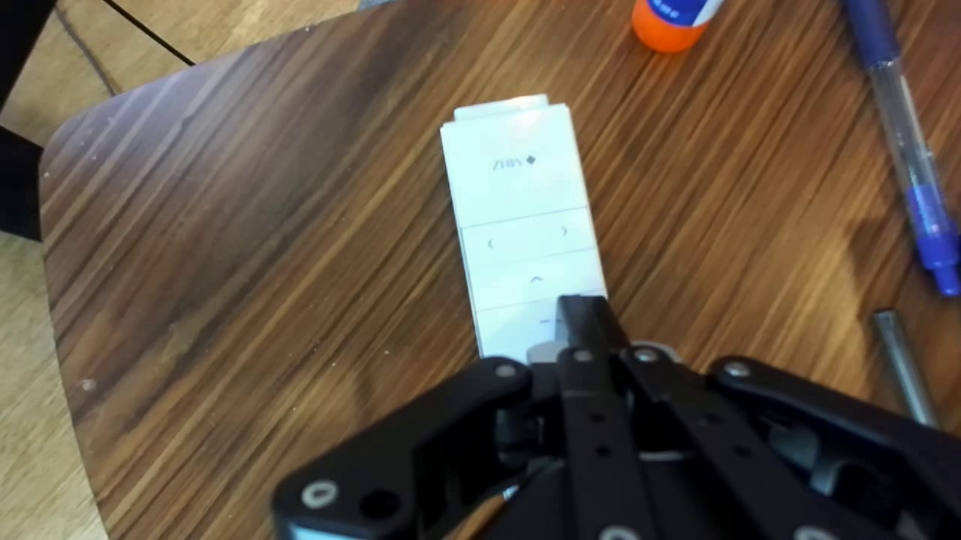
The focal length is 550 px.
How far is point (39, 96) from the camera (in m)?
1.222
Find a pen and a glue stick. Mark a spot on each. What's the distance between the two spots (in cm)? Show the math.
Pen: pixel (935, 229), depth: about 18.6 cm
Glue stick: pixel (669, 21), depth: about 18.6 cm
Difference in the image plane: about 11.4 cm
Depth difference = 18.6 - 18.6 = 0.0 cm
Total distance = sqrt(difference in the image plane^2 + depth difference^2) = sqrt(11.4^2 + 0.0^2) = 11.4 cm
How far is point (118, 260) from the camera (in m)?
0.192
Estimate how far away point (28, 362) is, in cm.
112.1
